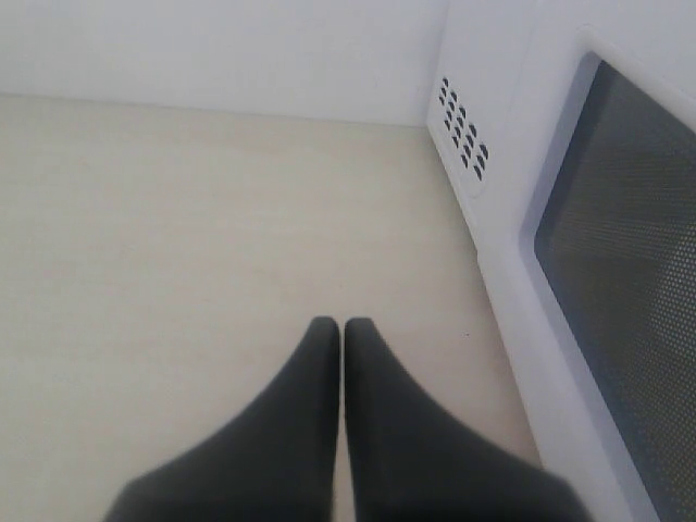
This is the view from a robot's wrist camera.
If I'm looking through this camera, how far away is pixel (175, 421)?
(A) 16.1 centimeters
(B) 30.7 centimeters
B
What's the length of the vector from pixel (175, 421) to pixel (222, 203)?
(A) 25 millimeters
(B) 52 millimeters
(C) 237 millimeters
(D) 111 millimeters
C
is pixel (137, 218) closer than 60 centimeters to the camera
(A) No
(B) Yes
B
